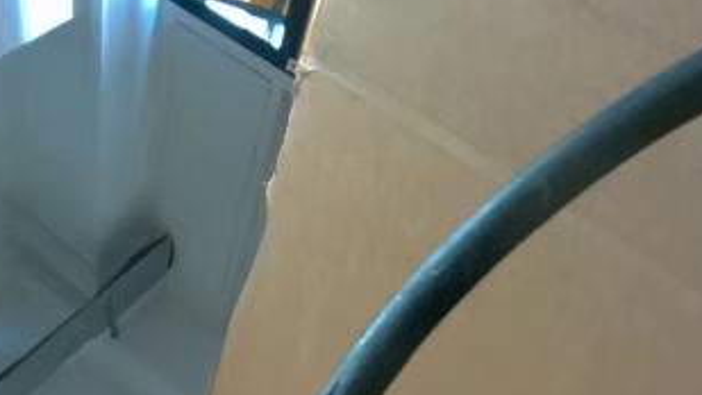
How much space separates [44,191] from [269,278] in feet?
12.36

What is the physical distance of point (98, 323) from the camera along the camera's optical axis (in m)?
4.44

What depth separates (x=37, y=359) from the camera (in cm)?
403.1

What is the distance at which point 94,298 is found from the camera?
13.981 feet

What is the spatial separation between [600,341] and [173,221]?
4.01m

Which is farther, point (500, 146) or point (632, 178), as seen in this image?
point (500, 146)

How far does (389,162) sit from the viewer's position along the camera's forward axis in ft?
2.00

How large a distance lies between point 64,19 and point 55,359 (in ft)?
7.03

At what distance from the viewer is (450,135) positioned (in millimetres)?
560

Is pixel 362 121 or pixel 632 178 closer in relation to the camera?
pixel 632 178

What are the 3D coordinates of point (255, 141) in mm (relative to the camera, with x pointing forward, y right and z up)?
(3612, -472, 269)

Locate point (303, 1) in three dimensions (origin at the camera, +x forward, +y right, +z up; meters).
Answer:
(3.056, -0.202, 0.790)

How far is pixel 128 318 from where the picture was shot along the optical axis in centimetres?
471.5

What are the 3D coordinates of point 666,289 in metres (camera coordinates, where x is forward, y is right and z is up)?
(0.529, 0.212, -0.064)

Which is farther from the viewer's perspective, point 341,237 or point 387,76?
point 341,237

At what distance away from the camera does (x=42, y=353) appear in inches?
159.54

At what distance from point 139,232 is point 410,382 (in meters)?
3.93

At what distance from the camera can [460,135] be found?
21.85 inches

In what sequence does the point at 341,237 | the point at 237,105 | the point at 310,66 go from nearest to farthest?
1. the point at 310,66
2. the point at 341,237
3. the point at 237,105

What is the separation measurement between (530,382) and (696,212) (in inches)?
8.99

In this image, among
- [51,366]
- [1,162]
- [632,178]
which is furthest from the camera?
[51,366]

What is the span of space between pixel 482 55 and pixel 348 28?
105 mm

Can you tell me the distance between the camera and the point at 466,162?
1.859 feet
